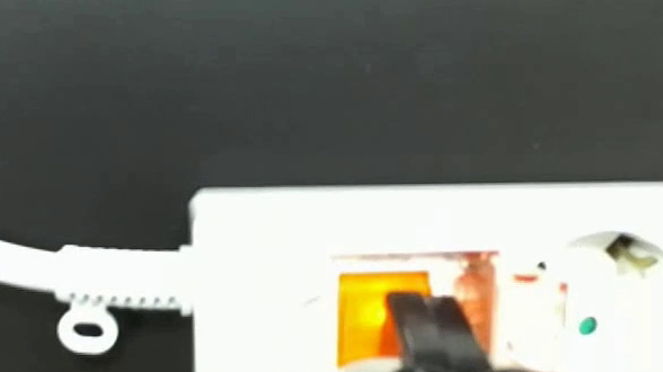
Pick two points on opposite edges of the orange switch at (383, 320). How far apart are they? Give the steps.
True size ≈ 1.8 cm
Edge pixels: (383, 273), (383, 356)
Size in pixels = 356 − 273 = 83 px
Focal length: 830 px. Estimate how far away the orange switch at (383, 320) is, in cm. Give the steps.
Distance from the camera = focal length × true size / size in pixels = 830 × 1.8 / 83 = 18.0 cm
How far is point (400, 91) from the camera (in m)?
0.201
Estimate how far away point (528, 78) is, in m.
0.204
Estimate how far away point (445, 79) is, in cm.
20.2
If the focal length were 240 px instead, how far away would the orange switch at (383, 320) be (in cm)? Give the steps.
Distance from the camera = focal length × true size / size in pixels = 240 × 1.8 / 83 = 5.2 cm
